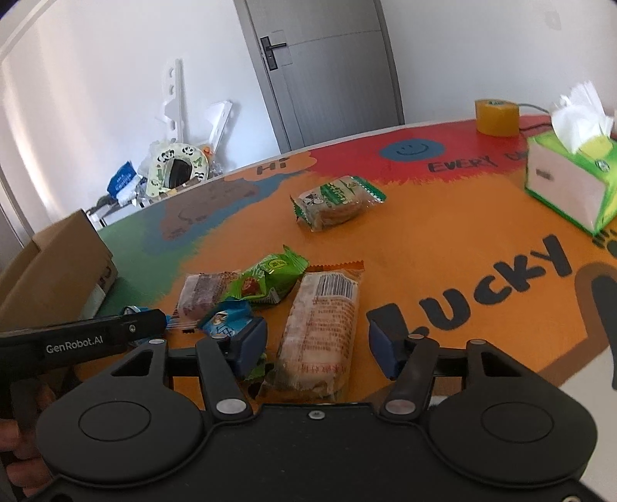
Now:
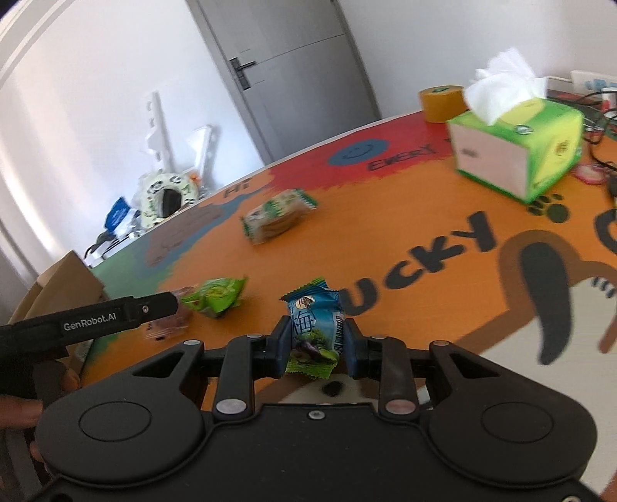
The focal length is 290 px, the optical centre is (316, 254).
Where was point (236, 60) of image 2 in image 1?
[267, 39]
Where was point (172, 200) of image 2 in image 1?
[181, 171]
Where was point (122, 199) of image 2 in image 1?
[129, 164]
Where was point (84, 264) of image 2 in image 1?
[92, 226]
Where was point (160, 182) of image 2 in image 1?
[172, 151]
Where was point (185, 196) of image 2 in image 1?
[195, 169]
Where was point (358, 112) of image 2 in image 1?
[381, 110]
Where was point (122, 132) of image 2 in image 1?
[139, 96]
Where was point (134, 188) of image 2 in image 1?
[144, 154]
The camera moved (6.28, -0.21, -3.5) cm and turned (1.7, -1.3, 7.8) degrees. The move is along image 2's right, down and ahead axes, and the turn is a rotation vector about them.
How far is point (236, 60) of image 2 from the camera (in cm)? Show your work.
Same point in image 1: (267, 39)
Lens distortion: too large to triangulate
Depth ≈ 148.1 cm
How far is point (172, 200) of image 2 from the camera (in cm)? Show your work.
Same point in image 1: (181, 171)
Lens distortion: too large to triangulate
Depth ≈ 163.2 cm
